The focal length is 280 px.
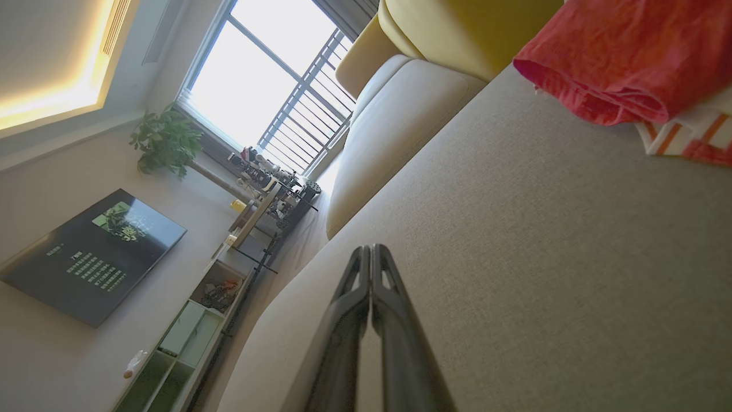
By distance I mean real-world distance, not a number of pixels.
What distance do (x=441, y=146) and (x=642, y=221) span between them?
0.27 meters

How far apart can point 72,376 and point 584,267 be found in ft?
9.11

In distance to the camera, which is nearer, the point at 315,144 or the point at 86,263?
the point at 86,263

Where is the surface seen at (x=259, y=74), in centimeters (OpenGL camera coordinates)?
(-139.0, 171.8, -384.5)

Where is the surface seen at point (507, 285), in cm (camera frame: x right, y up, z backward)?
(9.6, -5.4, -18.8)

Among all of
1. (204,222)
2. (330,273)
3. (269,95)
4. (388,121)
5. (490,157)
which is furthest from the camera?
(269,95)

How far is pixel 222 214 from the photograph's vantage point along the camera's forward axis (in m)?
3.47

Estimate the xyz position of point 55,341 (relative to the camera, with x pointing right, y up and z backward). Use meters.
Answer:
(-2.101, -0.907, -1.748)

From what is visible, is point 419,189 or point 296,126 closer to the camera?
point 419,189

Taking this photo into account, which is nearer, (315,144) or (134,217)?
(134,217)

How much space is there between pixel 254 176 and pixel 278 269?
110.4cm

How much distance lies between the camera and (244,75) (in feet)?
12.63

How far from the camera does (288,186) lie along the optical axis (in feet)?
10.62

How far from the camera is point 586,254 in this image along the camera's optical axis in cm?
16.2

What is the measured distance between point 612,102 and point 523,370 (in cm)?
17.8

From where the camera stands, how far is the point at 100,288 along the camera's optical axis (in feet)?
6.87

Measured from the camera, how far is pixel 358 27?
133.37 inches

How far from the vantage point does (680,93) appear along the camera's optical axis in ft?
0.45

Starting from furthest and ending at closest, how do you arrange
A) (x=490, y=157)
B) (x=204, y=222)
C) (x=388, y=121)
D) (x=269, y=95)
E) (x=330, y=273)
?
1. (x=269, y=95)
2. (x=204, y=222)
3. (x=388, y=121)
4. (x=330, y=273)
5. (x=490, y=157)

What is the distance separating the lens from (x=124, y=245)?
242.5 cm

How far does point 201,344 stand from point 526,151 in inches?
96.71

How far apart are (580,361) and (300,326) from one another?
1.139 ft

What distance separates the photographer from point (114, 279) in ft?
7.21
